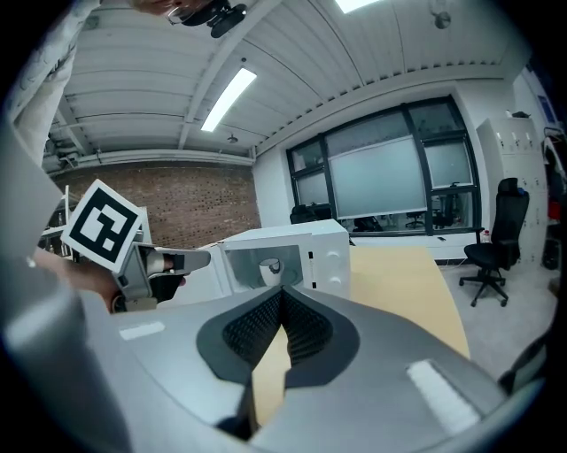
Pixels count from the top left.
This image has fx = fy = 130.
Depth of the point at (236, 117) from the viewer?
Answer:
1.94 metres
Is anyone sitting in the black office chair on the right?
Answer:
No, the chair on the right is empty.
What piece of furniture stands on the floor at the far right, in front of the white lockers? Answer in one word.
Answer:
Chair
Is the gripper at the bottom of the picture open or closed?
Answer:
Closed at the tips
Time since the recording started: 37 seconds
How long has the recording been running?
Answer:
37 seconds
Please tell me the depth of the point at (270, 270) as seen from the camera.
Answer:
0.46 metres
